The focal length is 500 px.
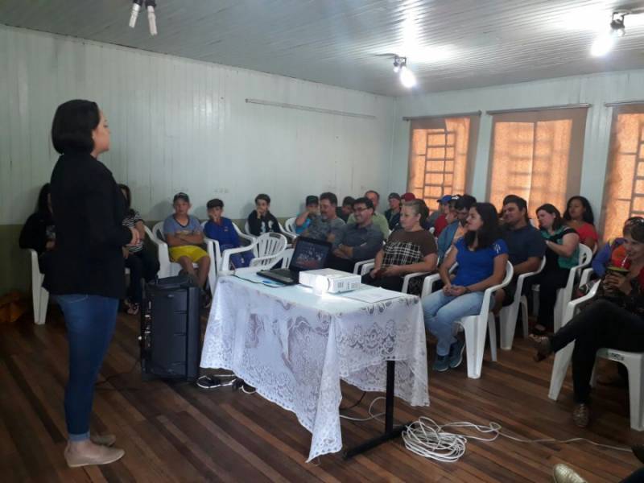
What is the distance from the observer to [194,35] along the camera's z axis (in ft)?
14.2

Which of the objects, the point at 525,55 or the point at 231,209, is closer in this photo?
the point at 525,55

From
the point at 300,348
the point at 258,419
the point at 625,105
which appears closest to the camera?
the point at 300,348

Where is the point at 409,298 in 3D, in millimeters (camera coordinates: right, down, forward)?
(415, 270, 2385)

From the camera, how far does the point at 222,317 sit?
106 inches

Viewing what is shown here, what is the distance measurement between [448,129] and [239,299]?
15.6 ft

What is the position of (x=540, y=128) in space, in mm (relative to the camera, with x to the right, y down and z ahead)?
(2453, -1269, 5629)

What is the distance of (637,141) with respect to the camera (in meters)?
4.91

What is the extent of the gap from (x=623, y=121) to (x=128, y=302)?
5067 mm

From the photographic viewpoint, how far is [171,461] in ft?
7.16

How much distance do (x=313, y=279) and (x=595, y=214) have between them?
4.05 meters

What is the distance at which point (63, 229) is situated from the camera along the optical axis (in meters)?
1.88

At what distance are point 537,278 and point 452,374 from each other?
151 centimetres

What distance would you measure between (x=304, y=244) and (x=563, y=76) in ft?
13.7

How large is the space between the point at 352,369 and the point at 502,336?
213cm

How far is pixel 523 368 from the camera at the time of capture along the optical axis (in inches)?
136

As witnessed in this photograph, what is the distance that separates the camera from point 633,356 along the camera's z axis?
103 inches

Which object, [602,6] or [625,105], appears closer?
[602,6]

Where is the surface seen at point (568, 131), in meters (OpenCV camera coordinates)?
(2.67, -1.19, 5.42)

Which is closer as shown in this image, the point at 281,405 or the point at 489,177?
the point at 281,405

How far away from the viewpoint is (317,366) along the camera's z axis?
209 cm

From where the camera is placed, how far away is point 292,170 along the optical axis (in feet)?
20.4

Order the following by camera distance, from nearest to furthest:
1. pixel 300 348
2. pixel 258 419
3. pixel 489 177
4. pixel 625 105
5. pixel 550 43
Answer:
pixel 300 348, pixel 258 419, pixel 550 43, pixel 625 105, pixel 489 177
